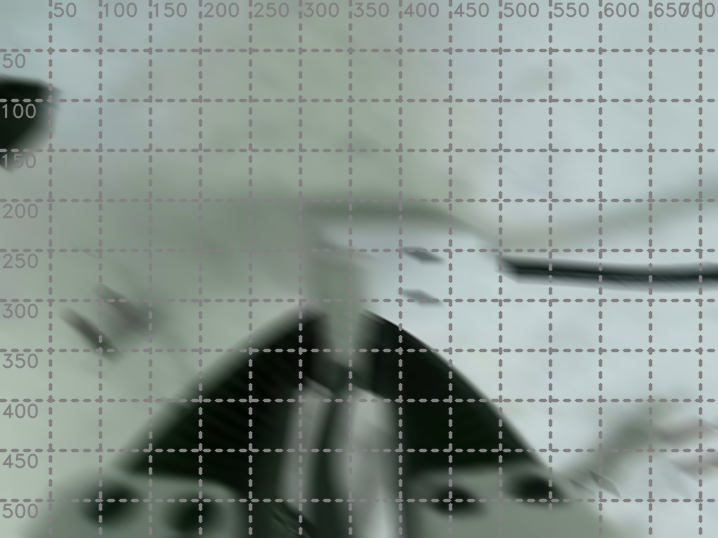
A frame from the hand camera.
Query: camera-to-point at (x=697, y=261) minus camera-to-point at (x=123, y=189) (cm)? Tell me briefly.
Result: 2.3 cm.
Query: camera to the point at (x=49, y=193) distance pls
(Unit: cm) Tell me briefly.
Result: Estimated at 15.4 cm.
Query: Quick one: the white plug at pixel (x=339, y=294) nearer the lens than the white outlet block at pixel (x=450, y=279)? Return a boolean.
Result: true
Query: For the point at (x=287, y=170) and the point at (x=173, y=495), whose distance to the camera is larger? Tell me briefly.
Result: I'd go with the point at (x=287, y=170).
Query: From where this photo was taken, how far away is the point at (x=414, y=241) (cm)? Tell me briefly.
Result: I'd estimate 15.5 cm.
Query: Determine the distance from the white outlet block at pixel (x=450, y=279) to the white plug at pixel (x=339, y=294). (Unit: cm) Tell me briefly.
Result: Looks like 4.0 cm.
